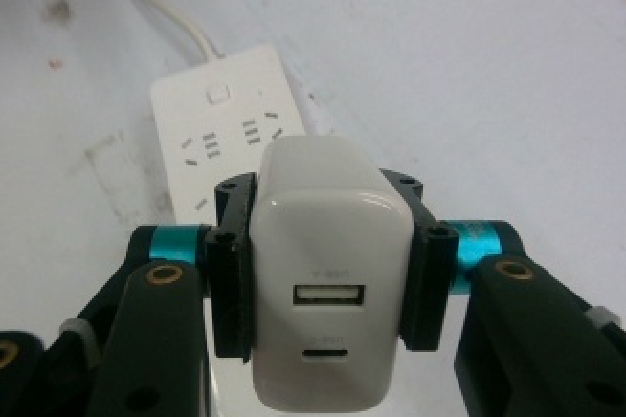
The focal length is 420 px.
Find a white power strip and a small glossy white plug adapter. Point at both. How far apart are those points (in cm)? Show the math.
White power strip: pixel (223, 104), depth ≈ 25.7 cm
Small glossy white plug adapter: pixel (330, 219), depth ≈ 8.1 cm
Offset across the image ≈ 8.8 cm
Depth offset = 25.7 - 8.1 = 17.6 cm
Straight-line distance = √(offset across the image² + depth offset²) = √(8.8² + 17.6²) = 19.7 cm
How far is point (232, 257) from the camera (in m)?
0.081
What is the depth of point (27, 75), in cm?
32.8
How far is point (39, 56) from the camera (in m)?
0.333
